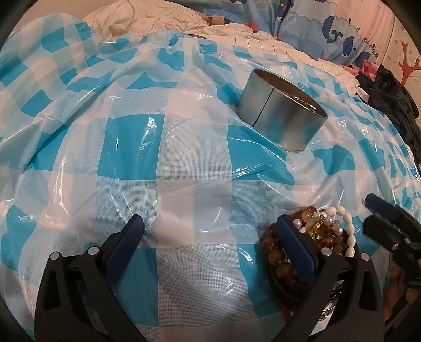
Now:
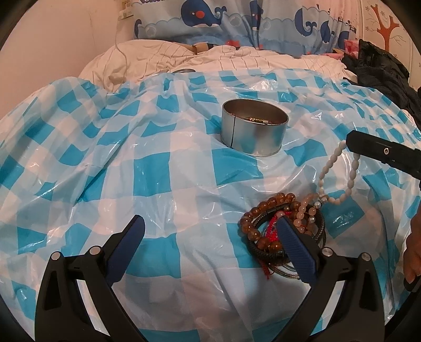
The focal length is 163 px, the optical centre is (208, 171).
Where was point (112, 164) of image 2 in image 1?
[78, 120]
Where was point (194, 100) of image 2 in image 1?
[205, 61]
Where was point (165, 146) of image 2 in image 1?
[158, 107]
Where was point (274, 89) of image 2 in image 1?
[295, 79]
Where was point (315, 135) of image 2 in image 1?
[341, 143]
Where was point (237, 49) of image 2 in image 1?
[254, 31]
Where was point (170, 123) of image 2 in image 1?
[169, 81]
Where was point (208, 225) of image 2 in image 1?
[212, 245]
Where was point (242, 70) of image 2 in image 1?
[258, 52]
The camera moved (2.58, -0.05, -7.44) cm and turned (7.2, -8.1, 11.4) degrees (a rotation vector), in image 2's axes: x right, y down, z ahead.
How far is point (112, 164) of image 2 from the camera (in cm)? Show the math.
Same point in image 1: (78, 120)
Lens distortion: too large to triangulate
Estimated depth ≈ 21.5 cm
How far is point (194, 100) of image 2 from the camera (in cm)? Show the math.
Same point in image 1: (205, 61)
Lens distortion: too large to triangulate
Estimated depth ≈ 32.6 cm
